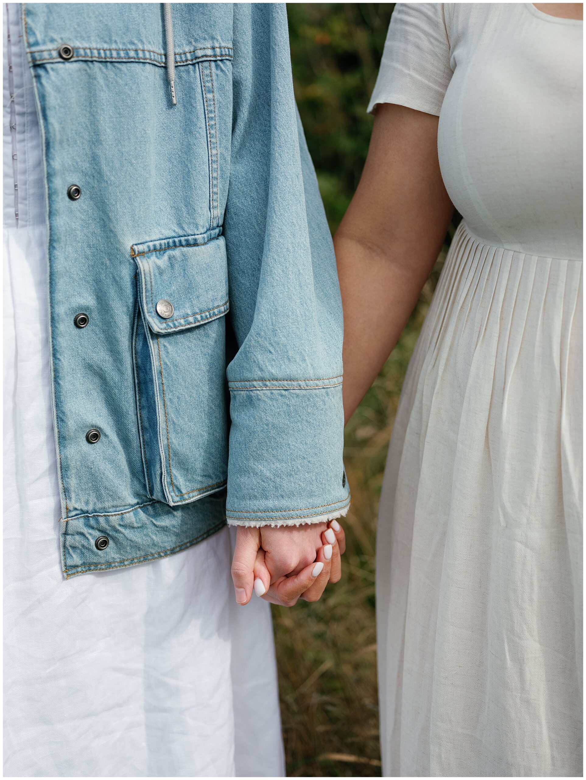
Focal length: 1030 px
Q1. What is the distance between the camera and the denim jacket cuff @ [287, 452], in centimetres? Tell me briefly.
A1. It's roughly 81.9 cm from the lens.

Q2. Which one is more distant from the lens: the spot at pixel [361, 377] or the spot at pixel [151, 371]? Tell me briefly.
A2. The spot at pixel [361, 377] is the farther one.

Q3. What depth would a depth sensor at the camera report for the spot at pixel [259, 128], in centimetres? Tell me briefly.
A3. I'd say 83.4 cm.

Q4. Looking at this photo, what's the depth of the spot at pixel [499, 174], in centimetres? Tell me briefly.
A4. 78.8 cm or so.

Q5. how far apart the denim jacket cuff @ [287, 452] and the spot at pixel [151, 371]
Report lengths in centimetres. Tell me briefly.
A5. Just about 12.6 cm.

